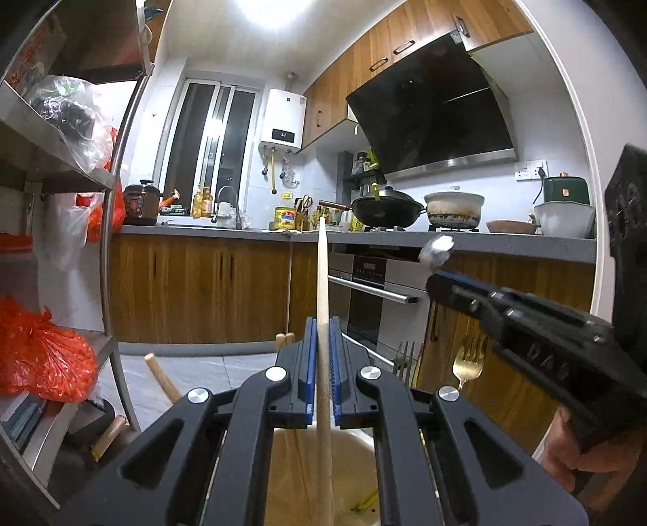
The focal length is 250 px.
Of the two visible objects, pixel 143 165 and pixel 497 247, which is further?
pixel 143 165

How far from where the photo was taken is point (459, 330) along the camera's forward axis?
0.538 m

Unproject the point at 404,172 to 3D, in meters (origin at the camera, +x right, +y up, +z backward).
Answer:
(0.509, 0.560, -1.370)

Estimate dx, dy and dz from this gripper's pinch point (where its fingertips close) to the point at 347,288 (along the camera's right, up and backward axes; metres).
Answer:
(0.109, -0.059, -0.867)

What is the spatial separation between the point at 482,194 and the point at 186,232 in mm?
1563

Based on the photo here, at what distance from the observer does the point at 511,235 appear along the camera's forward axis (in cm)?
40.1

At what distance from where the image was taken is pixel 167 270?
48.12 inches

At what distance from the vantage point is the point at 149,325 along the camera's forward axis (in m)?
1.188

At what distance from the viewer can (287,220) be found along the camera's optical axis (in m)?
1.837

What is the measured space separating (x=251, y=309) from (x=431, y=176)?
1.337 meters

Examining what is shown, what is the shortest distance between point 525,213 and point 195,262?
1682 mm

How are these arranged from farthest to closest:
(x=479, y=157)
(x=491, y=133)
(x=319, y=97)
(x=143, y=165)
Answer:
(x=319, y=97)
(x=143, y=165)
(x=479, y=157)
(x=491, y=133)

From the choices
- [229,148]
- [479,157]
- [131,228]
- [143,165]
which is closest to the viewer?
[479,157]

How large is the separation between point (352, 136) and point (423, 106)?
69.0 cm

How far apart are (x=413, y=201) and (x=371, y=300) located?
0.539m

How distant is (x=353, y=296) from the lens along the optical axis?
3.149 ft

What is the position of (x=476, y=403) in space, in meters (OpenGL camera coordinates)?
(0.386, -0.339, -0.454)

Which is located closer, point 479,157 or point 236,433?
point 236,433

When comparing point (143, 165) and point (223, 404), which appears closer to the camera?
point (223, 404)

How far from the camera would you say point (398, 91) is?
102.5 centimetres

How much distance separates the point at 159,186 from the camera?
1688 mm

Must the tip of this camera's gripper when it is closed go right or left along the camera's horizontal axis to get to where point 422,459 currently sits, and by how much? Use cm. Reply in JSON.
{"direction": "right", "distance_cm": 2.5}

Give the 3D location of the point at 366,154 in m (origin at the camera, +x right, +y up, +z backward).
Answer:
(0.326, 0.789, -1.636)

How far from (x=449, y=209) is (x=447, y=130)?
513 mm

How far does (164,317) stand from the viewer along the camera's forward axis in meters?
1.232

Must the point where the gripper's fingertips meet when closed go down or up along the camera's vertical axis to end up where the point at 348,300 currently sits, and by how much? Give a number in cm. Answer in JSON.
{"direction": "down", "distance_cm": 10.6}

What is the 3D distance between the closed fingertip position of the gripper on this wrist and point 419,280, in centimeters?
60.9
